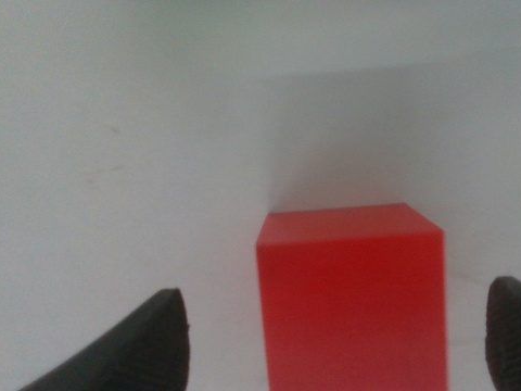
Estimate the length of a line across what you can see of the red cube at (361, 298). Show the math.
Physical size ≈ 5.1 cm
Edges: (262, 302), (443, 296)
Apparent size = √((443 - 262)² + (302 - 296)²) = 181 px
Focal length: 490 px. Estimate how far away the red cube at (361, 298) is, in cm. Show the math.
Distance = focal length · physical size / apparent size = 490 · 5.1 / 181 = 13.8 cm
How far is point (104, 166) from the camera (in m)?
0.162
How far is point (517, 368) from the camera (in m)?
0.104
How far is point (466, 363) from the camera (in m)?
0.183
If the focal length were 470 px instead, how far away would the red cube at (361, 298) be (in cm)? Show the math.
Distance = focal length · physical size / apparent size = 470 · 5.1 / 181 = 13.2 cm
